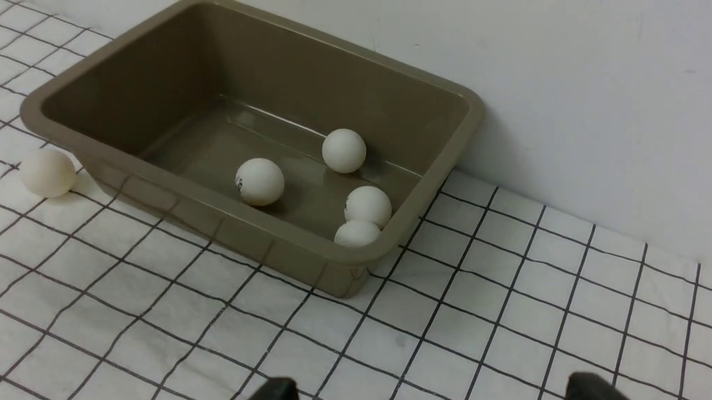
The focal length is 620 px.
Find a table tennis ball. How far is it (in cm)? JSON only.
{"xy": [45, 167], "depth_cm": 51.8}
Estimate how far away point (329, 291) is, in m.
0.485
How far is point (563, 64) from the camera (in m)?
0.488
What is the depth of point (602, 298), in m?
0.522
